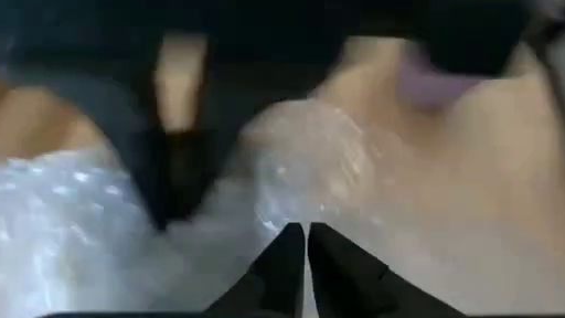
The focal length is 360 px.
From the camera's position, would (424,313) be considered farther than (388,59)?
No

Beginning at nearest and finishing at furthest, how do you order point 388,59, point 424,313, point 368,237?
point 424,313 < point 368,237 < point 388,59

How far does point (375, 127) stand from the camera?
1.010 feet

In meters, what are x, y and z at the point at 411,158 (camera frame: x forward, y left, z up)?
(0.299, -0.106, 0.000)

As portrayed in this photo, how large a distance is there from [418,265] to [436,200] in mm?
58

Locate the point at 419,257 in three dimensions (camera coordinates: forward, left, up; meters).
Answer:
(0.254, -0.098, -0.071)

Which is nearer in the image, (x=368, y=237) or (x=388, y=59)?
(x=368, y=237)

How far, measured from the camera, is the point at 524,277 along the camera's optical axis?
0.261 meters

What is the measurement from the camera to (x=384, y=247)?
25.3 centimetres

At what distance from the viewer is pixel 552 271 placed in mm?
268

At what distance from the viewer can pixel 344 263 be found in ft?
0.250

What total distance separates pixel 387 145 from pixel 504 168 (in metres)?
0.108

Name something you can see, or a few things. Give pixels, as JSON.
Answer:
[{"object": "bubble wrap", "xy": [288, 212]}]

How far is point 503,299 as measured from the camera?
249 millimetres

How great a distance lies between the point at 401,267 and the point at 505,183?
0.132m

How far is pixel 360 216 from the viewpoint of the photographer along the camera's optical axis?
26.1 centimetres

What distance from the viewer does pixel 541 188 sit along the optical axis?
30.8cm

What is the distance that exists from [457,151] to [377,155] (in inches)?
2.99
